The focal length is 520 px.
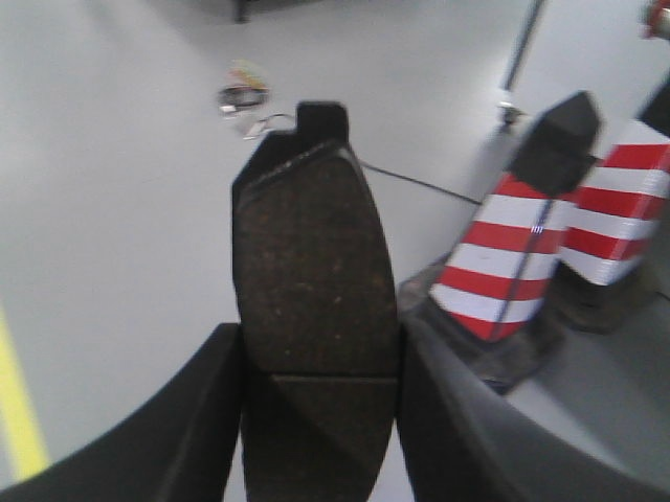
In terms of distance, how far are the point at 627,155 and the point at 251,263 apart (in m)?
1.308

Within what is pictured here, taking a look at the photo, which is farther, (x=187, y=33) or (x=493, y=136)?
(x=187, y=33)

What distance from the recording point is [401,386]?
12.3 centimetres

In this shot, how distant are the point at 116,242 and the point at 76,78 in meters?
1.024

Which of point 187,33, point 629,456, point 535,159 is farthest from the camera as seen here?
point 187,33

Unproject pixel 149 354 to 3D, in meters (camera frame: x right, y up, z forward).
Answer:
(-0.414, -0.297, 1.238)

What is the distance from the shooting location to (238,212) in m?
0.118

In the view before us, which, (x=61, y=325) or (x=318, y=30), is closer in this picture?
(x=61, y=325)

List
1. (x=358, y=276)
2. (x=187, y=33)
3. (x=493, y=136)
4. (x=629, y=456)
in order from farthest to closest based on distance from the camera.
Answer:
(x=187, y=33) > (x=493, y=136) > (x=629, y=456) > (x=358, y=276)

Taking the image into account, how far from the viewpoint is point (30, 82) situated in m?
2.116

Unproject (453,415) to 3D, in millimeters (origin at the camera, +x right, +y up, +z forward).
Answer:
(22, -32, 89)

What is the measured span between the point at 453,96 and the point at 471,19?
0.894 metres

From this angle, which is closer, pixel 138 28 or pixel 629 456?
pixel 629 456

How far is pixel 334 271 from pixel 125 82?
2294mm

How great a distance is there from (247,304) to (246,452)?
0.128 ft

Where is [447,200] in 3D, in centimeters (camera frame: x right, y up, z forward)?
(41.5, 9.7, 172.9)

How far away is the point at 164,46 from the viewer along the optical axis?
243.0 cm

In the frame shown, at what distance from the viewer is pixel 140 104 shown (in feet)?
6.716

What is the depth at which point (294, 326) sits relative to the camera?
0.395 ft

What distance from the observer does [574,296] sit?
1400 millimetres

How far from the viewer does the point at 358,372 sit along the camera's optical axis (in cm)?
12.3

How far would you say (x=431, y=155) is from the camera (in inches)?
75.34

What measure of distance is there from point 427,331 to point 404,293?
1246 millimetres
